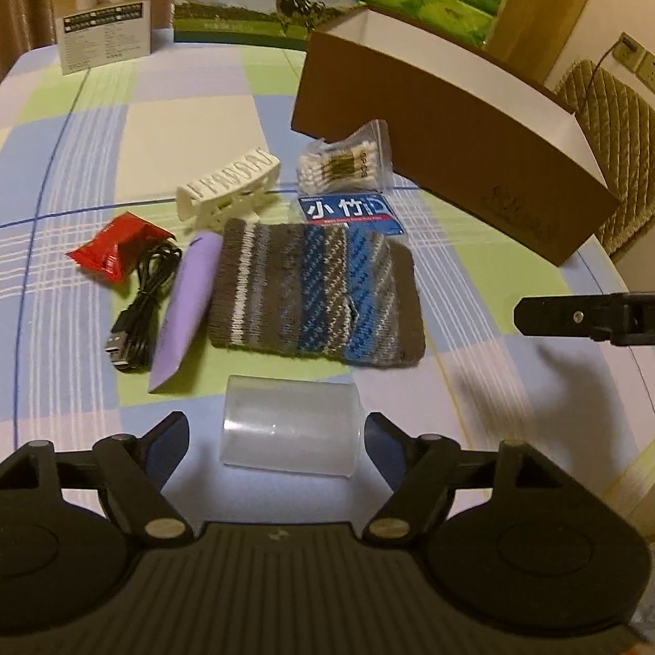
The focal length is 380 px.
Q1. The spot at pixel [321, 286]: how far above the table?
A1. 3.0 centimetres

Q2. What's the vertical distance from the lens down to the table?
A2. 22.4 centimetres

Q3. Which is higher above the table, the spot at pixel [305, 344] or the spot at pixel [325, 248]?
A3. the spot at pixel [325, 248]

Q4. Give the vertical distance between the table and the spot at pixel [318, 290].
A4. 2.9 centimetres

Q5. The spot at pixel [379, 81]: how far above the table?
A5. 9.1 centimetres

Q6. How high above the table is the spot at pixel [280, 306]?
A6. 2.4 centimetres

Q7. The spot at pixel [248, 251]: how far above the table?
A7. 3.7 centimetres

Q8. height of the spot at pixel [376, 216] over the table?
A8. 2.5 centimetres

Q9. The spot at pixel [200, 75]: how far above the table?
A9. 0.0 centimetres

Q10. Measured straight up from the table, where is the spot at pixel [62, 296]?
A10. 0.0 centimetres

